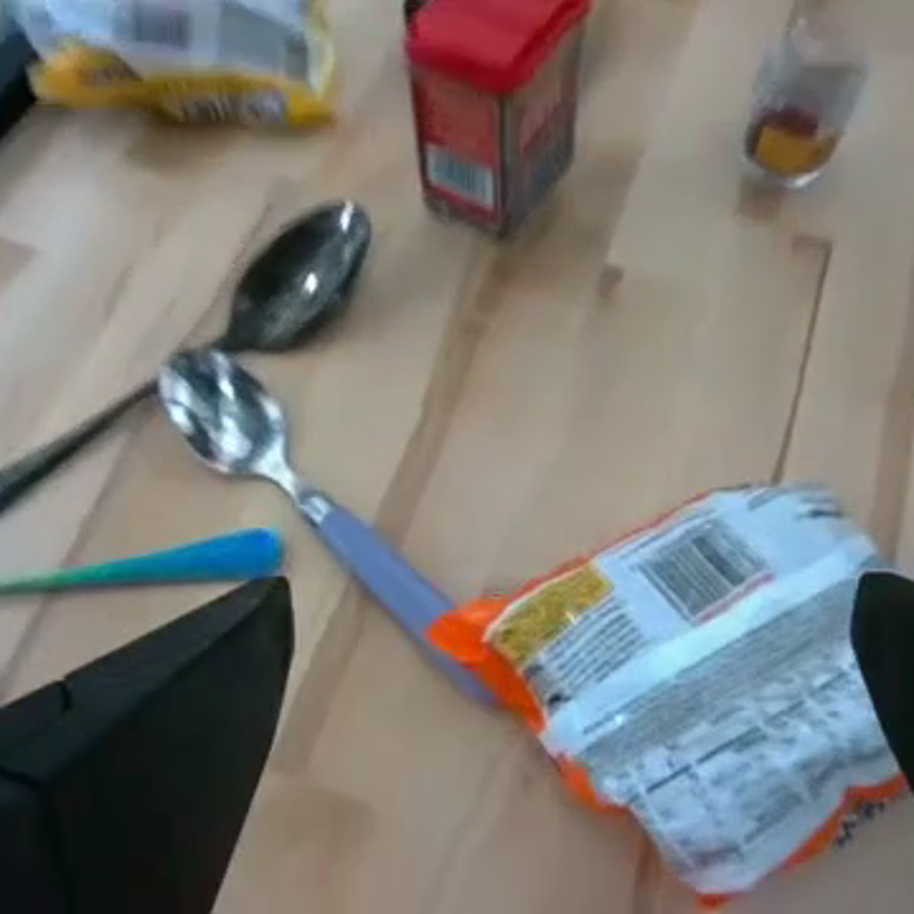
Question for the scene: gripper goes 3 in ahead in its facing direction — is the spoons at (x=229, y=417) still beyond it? yes
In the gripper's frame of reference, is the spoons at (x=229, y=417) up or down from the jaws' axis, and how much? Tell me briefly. It's 1.1 in down in the gripper's frame.
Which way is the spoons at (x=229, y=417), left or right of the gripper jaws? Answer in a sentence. With the gripper as reference, the spoons at (x=229, y=417) sit to the left.
